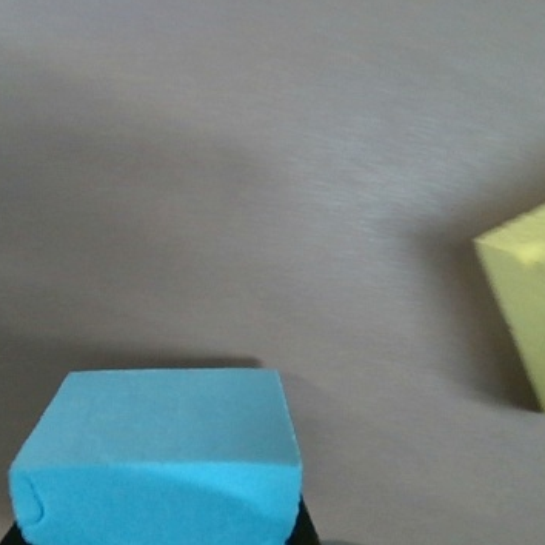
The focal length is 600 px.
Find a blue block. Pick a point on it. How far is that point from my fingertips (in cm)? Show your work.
Where the fingertips would meet: at (169, 505), depth ≈ 16.4 cm
Blue block: at (154, 479), depth ≈ 12.0 cm
Ahead = object depth - fingertip depth = 12.0 - 16.4 = -4.4 cm
Right of the fingertips ≈ 0.0 cm
Down from the fingertips ≈ -2.1 cm
Distance = √(ahead² + right² + down²) = √((-4.4)² + 0.0² + (-2.1)²) = 4.9 cm
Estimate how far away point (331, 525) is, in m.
0.194
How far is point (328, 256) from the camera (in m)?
0.177
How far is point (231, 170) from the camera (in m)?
0.173
